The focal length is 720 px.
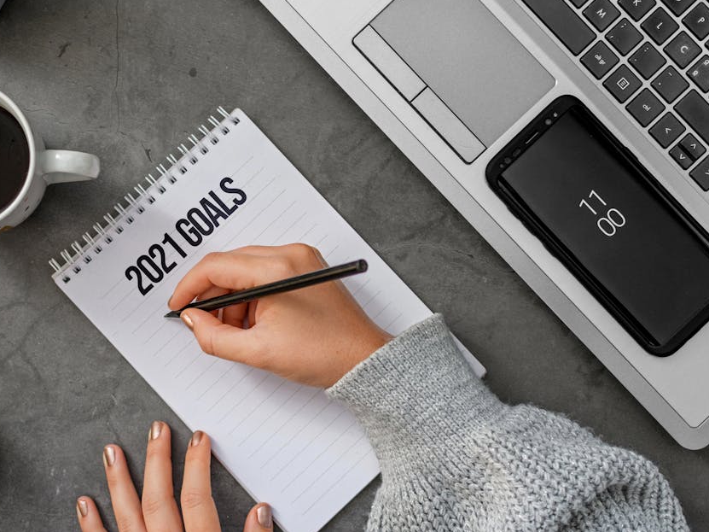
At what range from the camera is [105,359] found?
2.15 ft

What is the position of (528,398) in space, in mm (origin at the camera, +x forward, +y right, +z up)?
(687, 165, -126)

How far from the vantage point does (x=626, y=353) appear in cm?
61

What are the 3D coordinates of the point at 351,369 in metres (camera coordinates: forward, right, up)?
(0.62, 0.00, -0.09)

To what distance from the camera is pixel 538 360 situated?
2.25 ft

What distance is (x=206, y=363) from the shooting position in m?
0.65

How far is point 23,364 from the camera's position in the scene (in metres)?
0.65

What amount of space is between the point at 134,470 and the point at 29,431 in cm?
10

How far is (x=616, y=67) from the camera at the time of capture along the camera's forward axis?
574 mm

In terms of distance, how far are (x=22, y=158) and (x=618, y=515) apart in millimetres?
585

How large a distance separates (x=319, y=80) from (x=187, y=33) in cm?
13

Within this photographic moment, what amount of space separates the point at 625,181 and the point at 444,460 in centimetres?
28

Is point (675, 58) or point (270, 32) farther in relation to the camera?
point (270, 32)

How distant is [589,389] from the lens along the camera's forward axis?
0.69m

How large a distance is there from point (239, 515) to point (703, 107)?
53 cm

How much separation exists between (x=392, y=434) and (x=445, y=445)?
5 cm

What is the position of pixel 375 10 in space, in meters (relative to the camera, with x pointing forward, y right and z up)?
(0.59, 0.02, 0.21)

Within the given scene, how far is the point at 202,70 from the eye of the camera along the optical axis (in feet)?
2.20

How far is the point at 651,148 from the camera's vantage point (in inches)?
23.0
